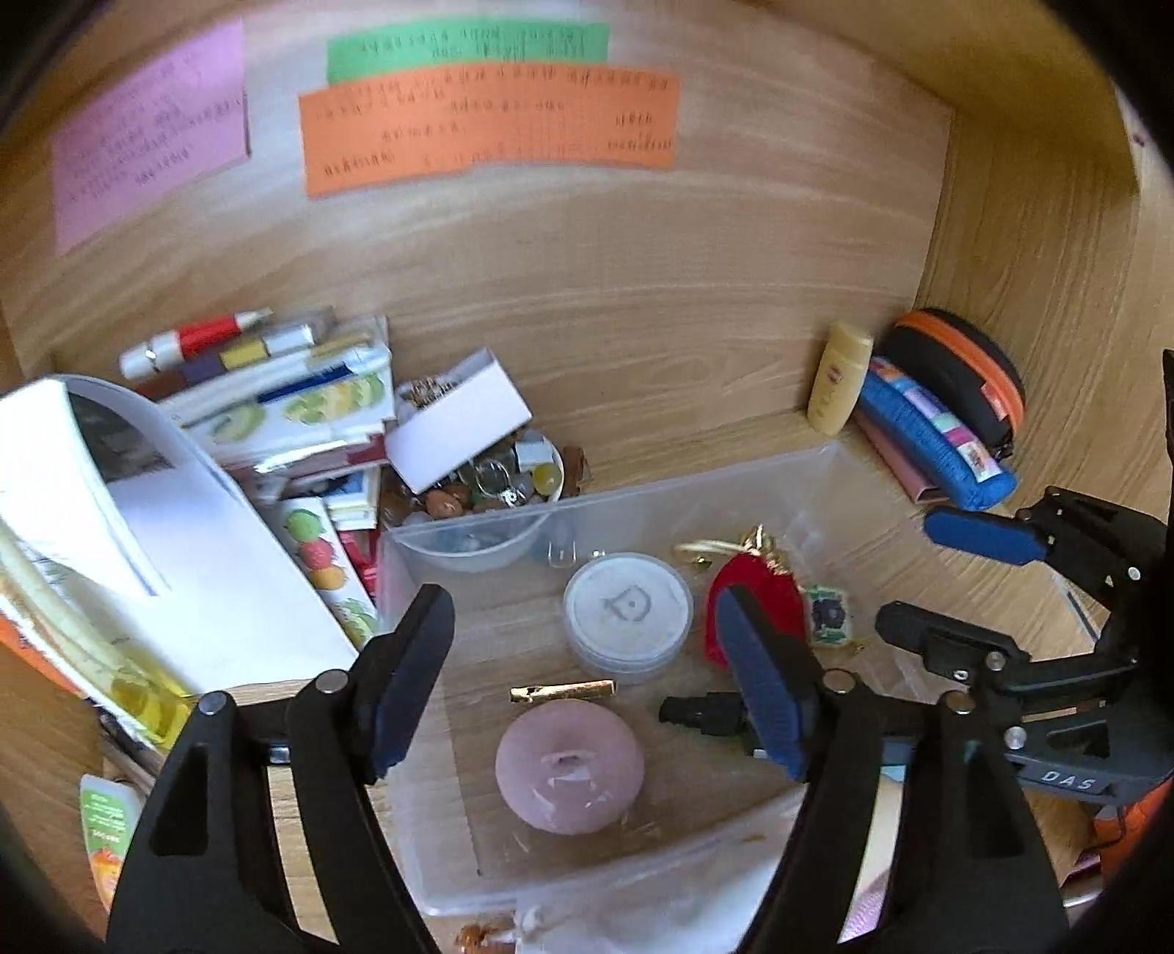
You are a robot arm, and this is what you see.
Which way, left or right, should the blue pouch @ (943,448) be dragged across the image to reach the white lid @ (625,607)? Answer in JSON.
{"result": "left"}
Tell me if the yellow bottle @ (841,372) is up or down from the white lid @ (625,607) in this photo. Answer in JSON.
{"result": "up"}
Going by the image alone, is the white lid @ (625,607) on the right or the left of the yellow bottle @ (841,372)? Answer in JSON.
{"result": "left"}
Is the white lid @ (625,607) too wide for fingers limited to a 0.09 meters opening? Answer in JSON.
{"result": false}
Thinking about the yellow bottle @ (841,372), would the white lid @ (625,607) need to go farther away from the camera or closer to the camera to end up in the same spot? Answer in JSON.
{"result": "farther"}
